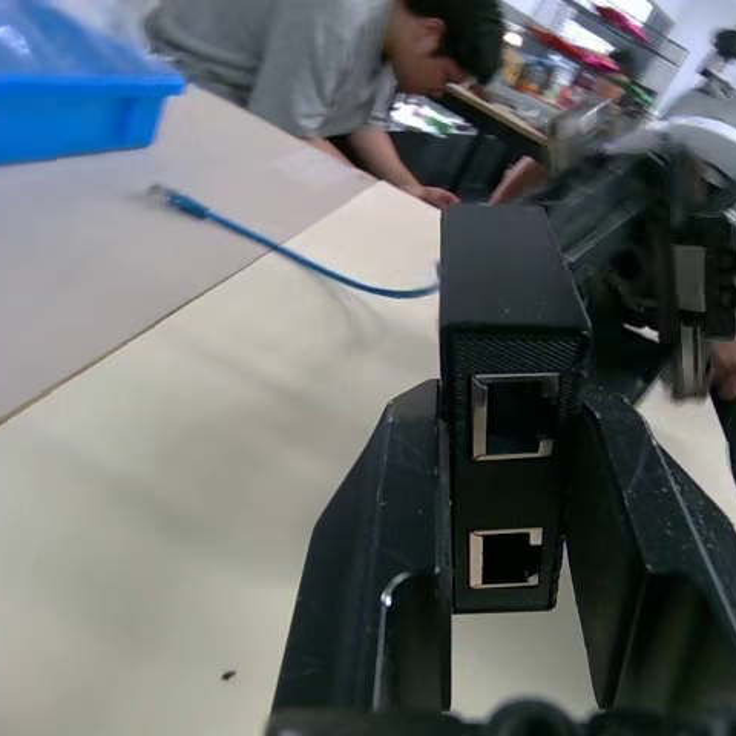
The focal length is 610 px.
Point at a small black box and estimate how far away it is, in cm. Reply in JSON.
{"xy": [512, 313], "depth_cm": 7.9}
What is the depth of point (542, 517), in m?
0.09
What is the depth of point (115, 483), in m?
0.23
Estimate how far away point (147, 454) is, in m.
0.25
